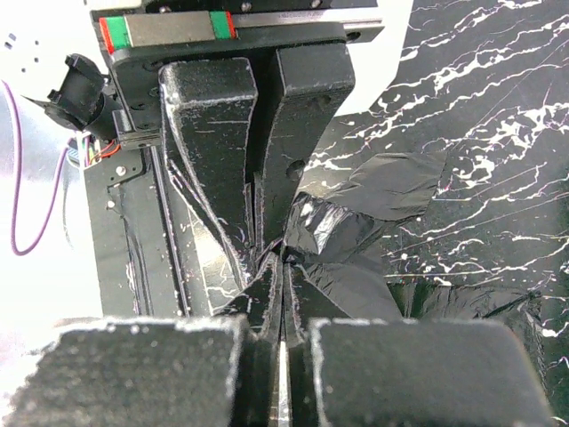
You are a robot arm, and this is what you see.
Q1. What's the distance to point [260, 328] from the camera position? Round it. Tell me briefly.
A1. The z-distance from the camera to point [260, 328] is 7 centimeters.

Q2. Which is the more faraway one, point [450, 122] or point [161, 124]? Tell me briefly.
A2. When point [450, 122] and point [161, 124] are compared by camera distance, the farther is point [450, 122].

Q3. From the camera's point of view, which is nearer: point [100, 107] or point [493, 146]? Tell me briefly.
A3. Looking at point [100, 107] and point [493, 146], the camera sits closer to point [493, 146].

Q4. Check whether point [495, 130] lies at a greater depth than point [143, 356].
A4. Yes

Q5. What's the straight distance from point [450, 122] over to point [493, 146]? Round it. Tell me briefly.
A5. Point [450, 122] and point [493, 146] sit about 6 centimeters from each other.

